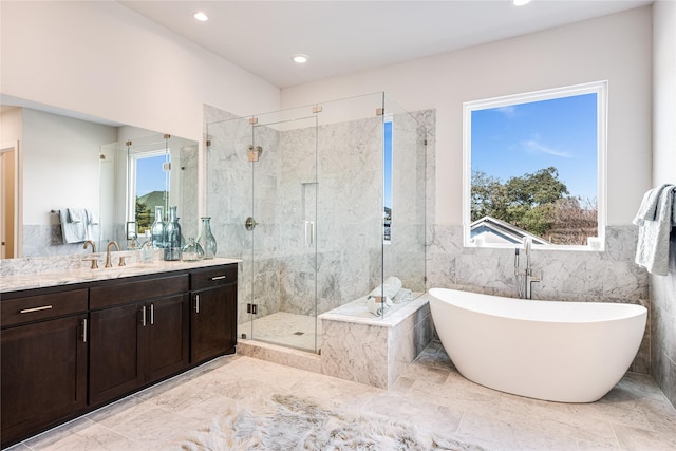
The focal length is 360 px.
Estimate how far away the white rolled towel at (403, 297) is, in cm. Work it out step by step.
Edges: (392, 298), (411, 298)
Real size ≈ 17.6 cm
Size in pixels = 411 - 392 = 19 px
Depth = focal length * real size / size in pixels = 360 * 17.6 / 19 = 333.5 cm
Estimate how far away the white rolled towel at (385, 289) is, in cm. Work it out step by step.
Edges: (368, 299), (394, 276)
Real size ≈ 30.5 cm
Size in pixels = sqrt((394 - 368)^2 + (299 - 276)^2) = 35 px
Depth = focal length * real size / size in pixels = 360 * 30.5 / 35 = 313.7 cm
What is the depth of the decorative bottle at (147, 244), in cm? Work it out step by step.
Edges: (146, 229), (146, 262)
Real size ≈ 27.6 cm
Size in pixels = 262 - 229 = 33 px
Depth = focal length * real size / size in pixels = 360 * 27.6 / 33 = 301.1 cm
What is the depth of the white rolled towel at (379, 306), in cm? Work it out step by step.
Edges: (366, 305), (392, 305)
Real size ≈ 21.4 cm
Size in pixels = 392 - 366 = 26 px
Depth = focal length * real size / size in pixels = 360 * 21.4 / 26 = 296.3 cm
